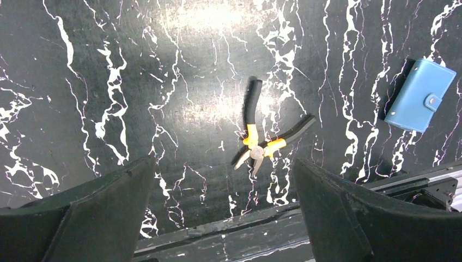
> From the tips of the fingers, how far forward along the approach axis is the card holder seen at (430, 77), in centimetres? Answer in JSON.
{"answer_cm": 21.4}
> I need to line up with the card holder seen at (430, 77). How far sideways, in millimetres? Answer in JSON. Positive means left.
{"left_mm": -317}
